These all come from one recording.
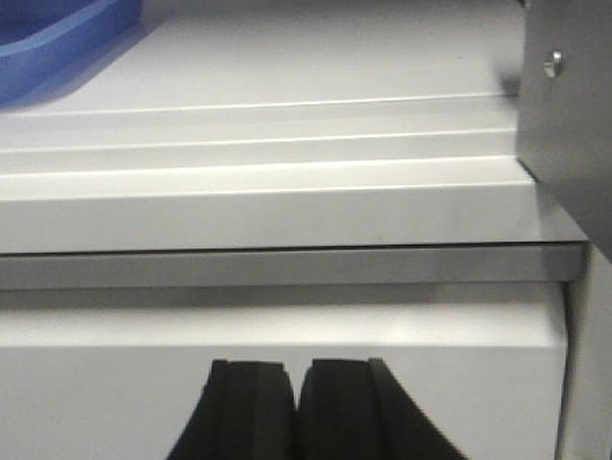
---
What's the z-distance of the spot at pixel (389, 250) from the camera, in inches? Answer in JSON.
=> {"estimate_in": 10.1}
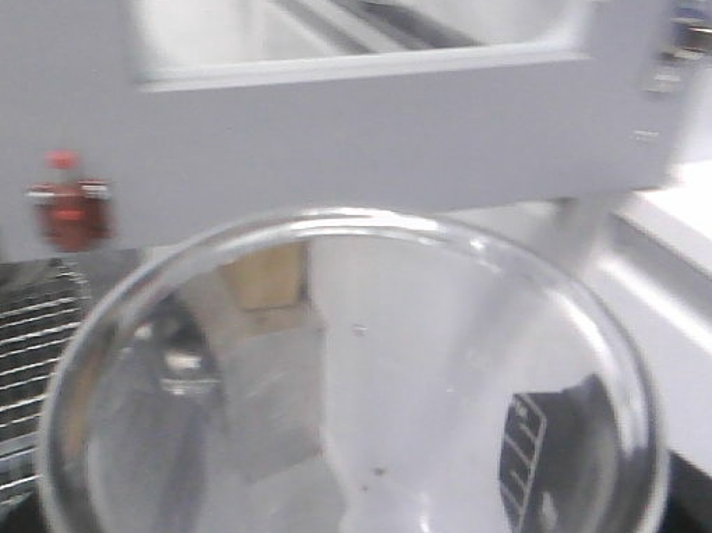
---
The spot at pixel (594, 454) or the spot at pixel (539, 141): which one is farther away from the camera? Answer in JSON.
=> {"estimate": "spot at pixel (539, 141)"}
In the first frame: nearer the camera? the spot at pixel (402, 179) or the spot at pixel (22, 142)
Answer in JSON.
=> {"estimate": "spot at pixel (402, 179)"}
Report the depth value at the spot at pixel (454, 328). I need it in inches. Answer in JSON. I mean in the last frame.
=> {"estimate_in": 4.2}
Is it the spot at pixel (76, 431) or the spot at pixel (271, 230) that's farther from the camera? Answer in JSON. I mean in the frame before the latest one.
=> {"estimate": "spot at pixel (76, 431)"}
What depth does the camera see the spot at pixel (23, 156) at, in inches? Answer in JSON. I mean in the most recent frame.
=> {"estimate_in": 13.4}
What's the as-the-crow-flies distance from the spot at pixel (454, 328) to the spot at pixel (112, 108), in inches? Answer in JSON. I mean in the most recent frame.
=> {"estimate_in": 11.2}
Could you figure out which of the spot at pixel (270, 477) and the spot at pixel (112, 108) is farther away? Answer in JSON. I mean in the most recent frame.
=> {"estimate": "spot at pixel (112, 108)"}
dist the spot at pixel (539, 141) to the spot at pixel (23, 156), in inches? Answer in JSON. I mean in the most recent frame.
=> {"estimate_in": 11.2}
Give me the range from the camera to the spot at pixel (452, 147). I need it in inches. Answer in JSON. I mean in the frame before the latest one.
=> {"estimate_in": 10.3}
